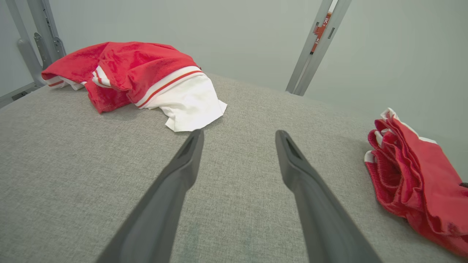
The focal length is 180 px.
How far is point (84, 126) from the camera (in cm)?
21.6
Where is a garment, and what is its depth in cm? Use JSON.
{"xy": [130, 72], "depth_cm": 22.7}
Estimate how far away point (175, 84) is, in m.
0.263
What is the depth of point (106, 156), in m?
0.190
